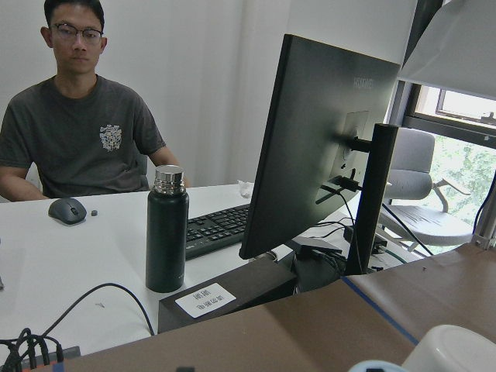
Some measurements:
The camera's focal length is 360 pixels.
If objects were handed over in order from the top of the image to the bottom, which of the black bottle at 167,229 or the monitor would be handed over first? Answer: the monitor
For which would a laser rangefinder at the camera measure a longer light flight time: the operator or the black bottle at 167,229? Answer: the operator
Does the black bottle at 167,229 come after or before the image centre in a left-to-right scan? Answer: before
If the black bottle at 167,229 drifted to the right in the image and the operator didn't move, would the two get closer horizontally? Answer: no
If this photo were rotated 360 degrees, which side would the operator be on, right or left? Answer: left
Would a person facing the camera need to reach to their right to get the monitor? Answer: no
